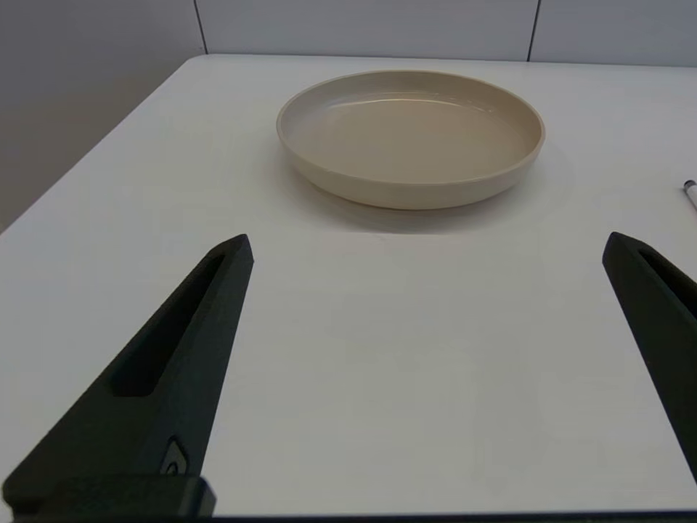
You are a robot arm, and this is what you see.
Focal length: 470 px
The estimated depth of the surface at (232,462) from the camera is 20.2 cm.
Depth-wise, of the surface at (531,239) and the surface at (62,94), the nearer is the surface at (531,239).
Out of the surface at (264,468) and the surface at (248,122), the one further from the camera is the surface at (248,122).
The real-world distance between the surface at (232,462) and the surface at (531,239) is approximately 22.3 cm.
The camera is separated from the surface at (677,296) by 8.8 cm.
